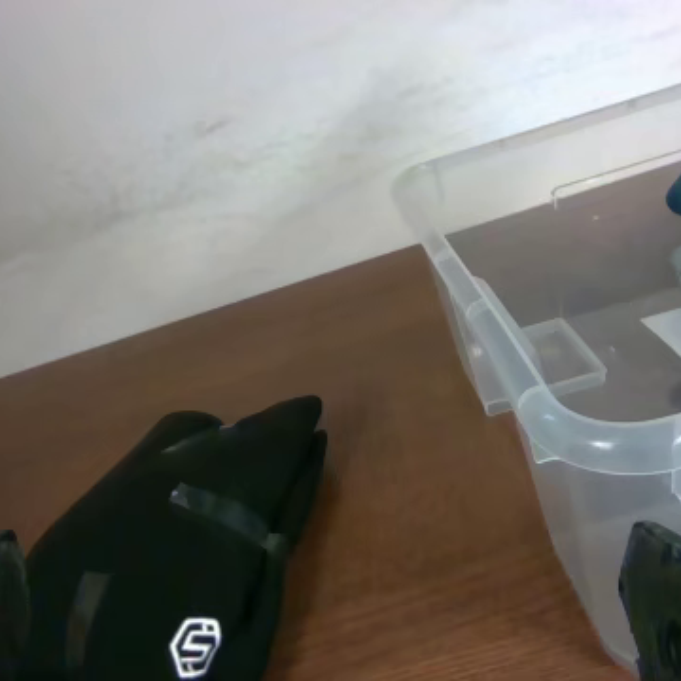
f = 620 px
Which way, and how far, should the hand shift sideways to be centered on the white logo seen at (x=199, y=634) (metres)? No need to be exact. Use signs: + is right.
-0.05
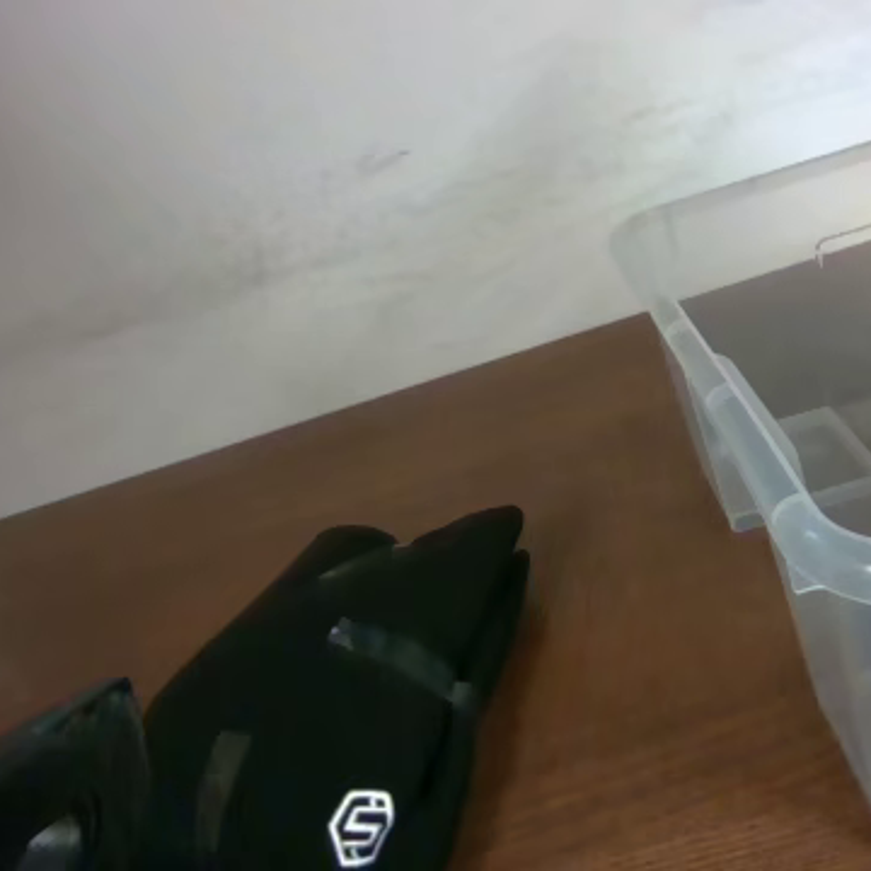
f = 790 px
Which way, and how far, should the hand shift sideways to be centered on the white logo seen at (x=366, y=811) (metres)? No need to be exact. Count right as positive.
-0.05
